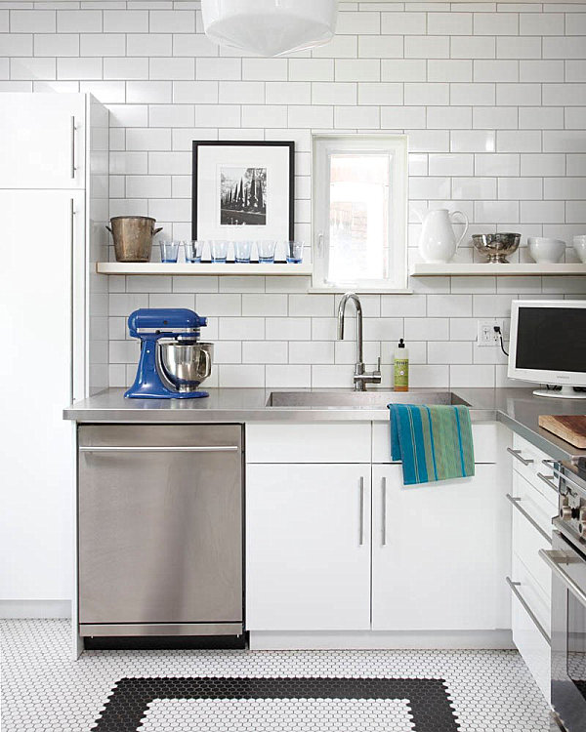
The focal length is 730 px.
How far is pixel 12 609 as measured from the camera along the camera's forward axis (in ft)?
9.63

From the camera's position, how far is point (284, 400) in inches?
126

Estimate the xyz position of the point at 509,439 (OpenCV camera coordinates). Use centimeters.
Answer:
(77, 26, 257)

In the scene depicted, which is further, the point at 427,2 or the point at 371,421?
the point at 427,2

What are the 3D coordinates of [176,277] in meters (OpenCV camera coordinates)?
(-0.52, -0.40, 3.26)

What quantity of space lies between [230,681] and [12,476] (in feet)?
3.90

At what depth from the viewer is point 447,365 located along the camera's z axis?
3281 mm

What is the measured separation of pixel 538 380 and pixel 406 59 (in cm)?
152

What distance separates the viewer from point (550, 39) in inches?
127

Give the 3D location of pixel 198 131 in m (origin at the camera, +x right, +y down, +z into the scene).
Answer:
(-0.42, -1.04, 3.22)

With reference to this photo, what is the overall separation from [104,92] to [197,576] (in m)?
2.12

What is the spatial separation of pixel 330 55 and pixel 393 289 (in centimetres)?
107

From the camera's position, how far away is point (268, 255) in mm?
3078

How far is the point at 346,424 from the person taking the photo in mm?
2574

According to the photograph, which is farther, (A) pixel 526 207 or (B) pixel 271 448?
(A) pixel 526 207

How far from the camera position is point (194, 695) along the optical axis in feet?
7.75

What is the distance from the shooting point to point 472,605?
2613mm

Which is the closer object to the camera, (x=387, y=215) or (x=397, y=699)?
(x=397, y=699)

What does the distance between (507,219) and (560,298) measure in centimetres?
43

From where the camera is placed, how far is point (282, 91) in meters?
3.21

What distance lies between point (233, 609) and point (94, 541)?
56 centimetres
